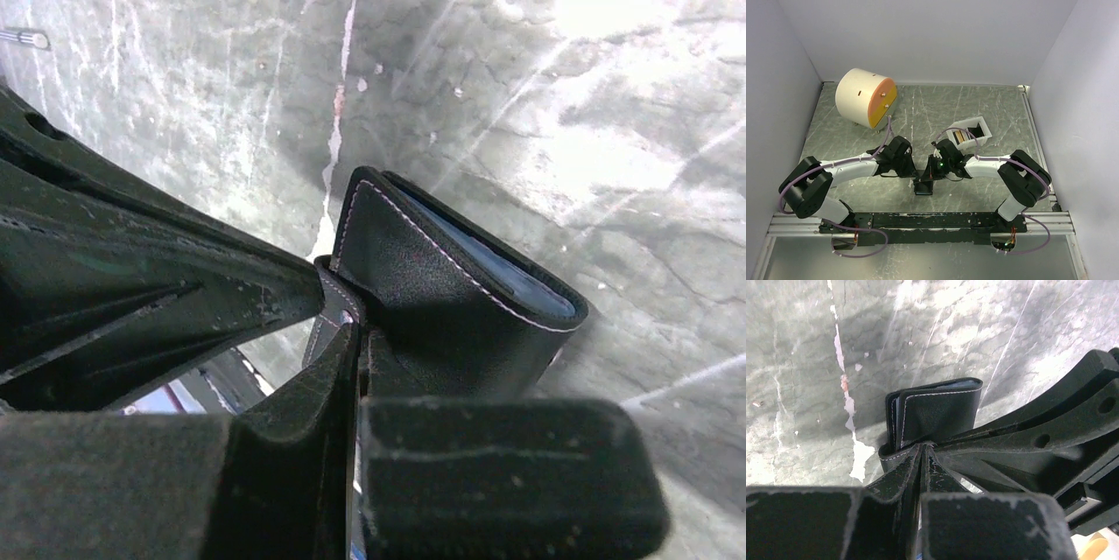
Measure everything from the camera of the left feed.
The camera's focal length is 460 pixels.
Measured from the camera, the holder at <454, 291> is 119 mm away.
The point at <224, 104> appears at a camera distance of 200 mm.
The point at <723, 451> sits 106 mm from the camera.
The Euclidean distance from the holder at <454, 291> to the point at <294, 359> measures 148 mm.
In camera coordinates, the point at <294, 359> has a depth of 246 mm.
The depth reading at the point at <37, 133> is 104 mm.
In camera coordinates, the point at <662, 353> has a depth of 107 mm.
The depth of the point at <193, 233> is 117 mm.
